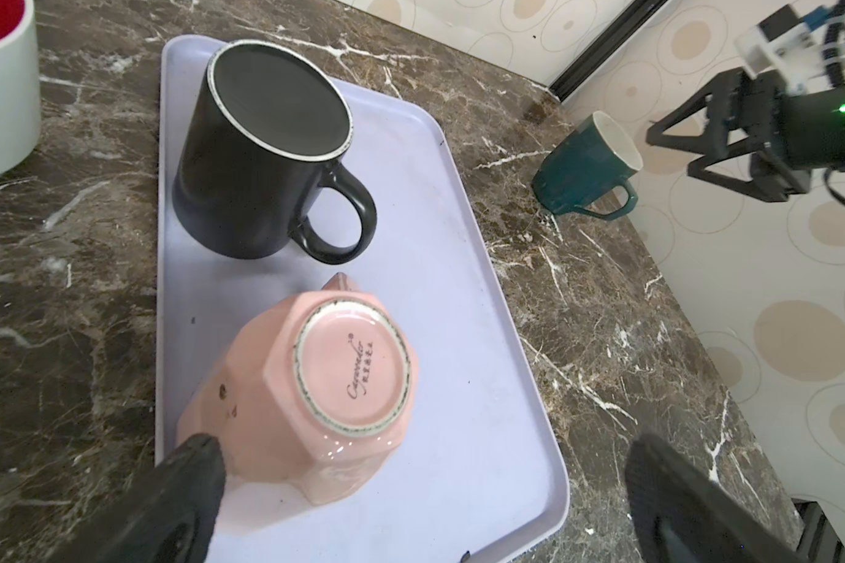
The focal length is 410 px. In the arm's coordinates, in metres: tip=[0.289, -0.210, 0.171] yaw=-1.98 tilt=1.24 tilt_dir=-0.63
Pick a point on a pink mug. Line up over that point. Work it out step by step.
Pink mug: pixel (315, 400)
Spot straight below the gripper: (259, 528)
Error right in the picture ≈ -0.010 m (measured parallel to the ground, though from here the point appears right of the landing spot)
Error up in the picture ≈ 0.026 m
Picture right, in the arm's axes = (cos(yaw), sin(yaw)) = (cos(-1.98), sin(-1.98)) = (-0.398, -0.917)
Picture up, in the arm's axes = (-sin(yaw), cos(yaw)) = (0.917, -0.398)
Move = error right × picture right + error up × picture up = -0.010 × (-0.398, -0.917) + 0.026 × (0.917, -0.398) = (0.028, -0.001) m
New position = tip + move = (0.289, -0.210) + (0.028, -0.001) = (0.317, -0.211) m
Length of the move = √(0.028² + (-0.001)²) = 0.028 m
Lined up to begin with (within 0.02 m)? 0.028 ≥ 0.02, so no
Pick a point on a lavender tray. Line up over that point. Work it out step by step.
Lavender tray: pixel (451, 297)
Spot straight below the gripper: (259, 528)
Error right in the picture ≈ 0.136 m
Error up in the picture ≈ 0.166 m
Picture right, in the arm's axes = (cos(yaw), sin(yaw)) = (cos(-1.98), sin(-1.98)) = (-0.398, -0.917)
Picture up, in the arm's axes = (-sin(yaw), cos(yaw)) = (0.917, -0.398)
Move = error right × picture right + error up × picture up = 0.136 × (-0.398, -0.917) + 0.166 × (0.917, -0.398) = (0.098, -0.191) m
New position = tip + move = (0.289, -0.210) + (0.098, -0.191) = (0.387, -0.401) m
Length of the move = √(0.098² + (-0.191)²) = 0.215 m
Lined up to begin with (within 0.02 m)? 0.215 ≥ 0.02, so no
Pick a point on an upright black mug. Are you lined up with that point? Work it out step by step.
Upright black mug: pixel (252, 176)
Spot straight below the gripper: (259, 528)
Error right in the picture ≈ -0.048 m
Error up in the picture ≈ 0.132 m
Picture right, in the arm's axes = (cos(yaw), sin(yaw)) = (cos(-1.98), sin(-1.98)) = (-0.398, -0.917)
Picture up, in the arm's axes = (-sin(yaw), cos(yaw)) = (0.917, -0.398)
Move = error right × picture right + error up × picture up = -0.048 × (-0.398, -0.917) + 0.132 × (0.917, -0.398) = (0.140, -0.009) m
New position = tip + move = (0.289, -0.210) + (0.140, -0.009) = (0.429, -0.219) m
Length of the move = √(0.140² + (-0.009)²) = 0.140 m
Lined up (within 0.02 m)? 0.140 ≥ 0.02, so no
